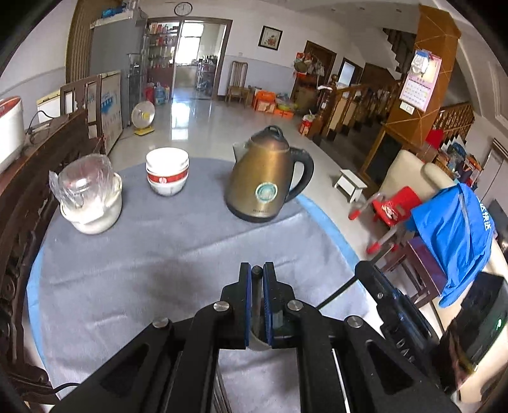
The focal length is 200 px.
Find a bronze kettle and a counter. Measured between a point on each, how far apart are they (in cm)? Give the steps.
Bronze kettle: at (265, 178), depth ~ 43.0 cm
Counter: at (143, 270), depth ~ 34.7 cm
Difference across the image ~ 32.2 cm
Depth difference = 43.0 - 34.7 = 8.3 cm
Distance = sqrt(difference across the image**2 + depth difference**2) = sqrt(32.2**2 + 8.3**2) = 33.3 cm
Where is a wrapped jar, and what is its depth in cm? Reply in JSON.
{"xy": [89, 197], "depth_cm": 29.8}
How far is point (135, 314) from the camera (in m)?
0.280
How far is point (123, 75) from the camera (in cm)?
149.5
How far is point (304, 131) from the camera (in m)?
3.076
